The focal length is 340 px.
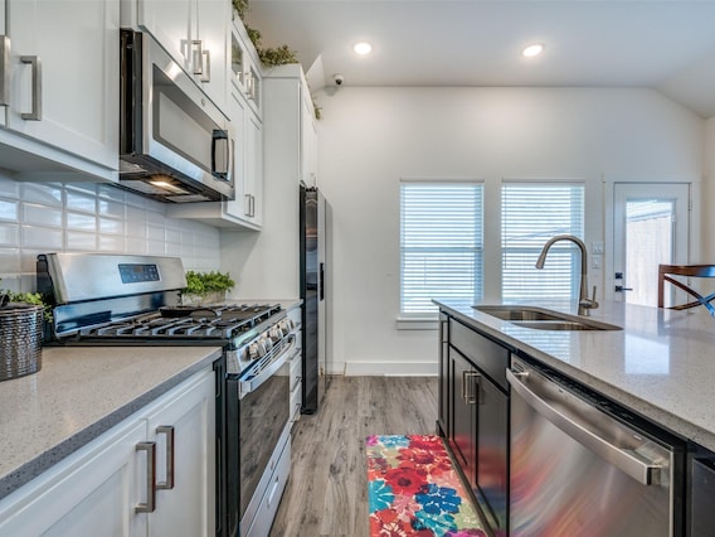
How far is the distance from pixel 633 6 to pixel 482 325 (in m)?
2.87

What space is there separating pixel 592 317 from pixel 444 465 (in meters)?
1.13

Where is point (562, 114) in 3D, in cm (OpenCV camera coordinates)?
(211, -159, 348)

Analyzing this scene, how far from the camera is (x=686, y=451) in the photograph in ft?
1.75

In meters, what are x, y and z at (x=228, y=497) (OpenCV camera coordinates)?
(-0.39, 0.70, 1.06)

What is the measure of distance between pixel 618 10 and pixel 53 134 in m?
3.52

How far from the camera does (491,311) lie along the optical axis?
189 cm

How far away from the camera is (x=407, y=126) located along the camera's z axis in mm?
3496

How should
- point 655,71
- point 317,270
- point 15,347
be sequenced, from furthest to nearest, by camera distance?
point 655,71 > point 317,270 > point 15,347

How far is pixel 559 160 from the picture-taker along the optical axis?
3496mm

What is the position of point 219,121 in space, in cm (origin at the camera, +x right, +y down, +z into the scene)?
(-68, -73, 171)

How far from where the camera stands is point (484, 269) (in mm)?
3520

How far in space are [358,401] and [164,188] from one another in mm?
2096

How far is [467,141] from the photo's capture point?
350cm

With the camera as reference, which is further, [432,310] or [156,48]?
[432,310]

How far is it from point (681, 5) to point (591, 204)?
1.64 meters

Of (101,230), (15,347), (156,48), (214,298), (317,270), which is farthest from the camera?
(317,270)

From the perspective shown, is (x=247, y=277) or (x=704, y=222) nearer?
(x=247, y=277)

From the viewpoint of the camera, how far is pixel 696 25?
2.62 m

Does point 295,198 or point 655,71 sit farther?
point 655,71

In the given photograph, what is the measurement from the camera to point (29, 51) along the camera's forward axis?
0.79 m

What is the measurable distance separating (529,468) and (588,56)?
3517 mm

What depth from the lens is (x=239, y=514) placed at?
1.10m
